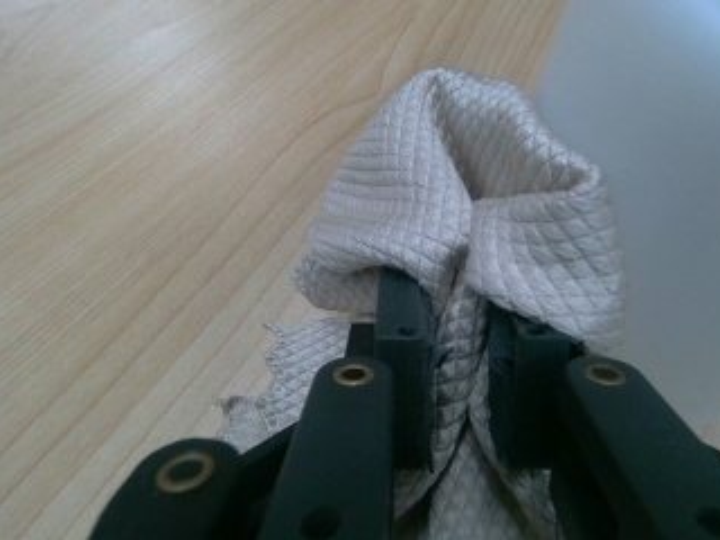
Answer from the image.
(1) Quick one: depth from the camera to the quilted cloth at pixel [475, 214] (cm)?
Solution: That's 9.2 cm.
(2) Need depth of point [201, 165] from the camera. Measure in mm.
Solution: It's 193 mm away.
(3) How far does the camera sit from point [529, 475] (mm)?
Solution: Roughly 81 mm.
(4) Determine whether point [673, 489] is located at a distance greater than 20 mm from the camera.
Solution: Yes.
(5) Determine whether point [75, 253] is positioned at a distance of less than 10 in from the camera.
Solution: Yes.
